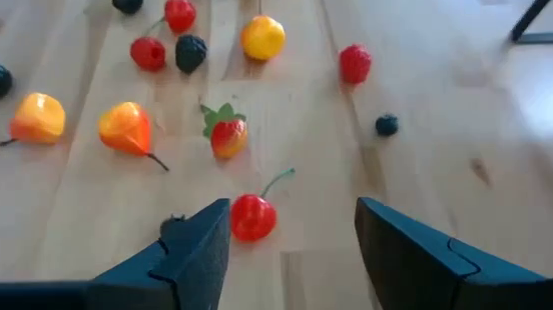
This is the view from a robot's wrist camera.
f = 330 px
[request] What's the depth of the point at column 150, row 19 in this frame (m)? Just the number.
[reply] 0.278
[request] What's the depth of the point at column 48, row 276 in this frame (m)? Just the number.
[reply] 0.165
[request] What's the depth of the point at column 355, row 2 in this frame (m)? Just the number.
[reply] 0.293
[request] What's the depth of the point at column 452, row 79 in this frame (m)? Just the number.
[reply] 0.244
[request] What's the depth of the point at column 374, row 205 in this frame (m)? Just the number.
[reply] 0.100
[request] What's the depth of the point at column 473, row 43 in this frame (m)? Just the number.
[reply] 0.266
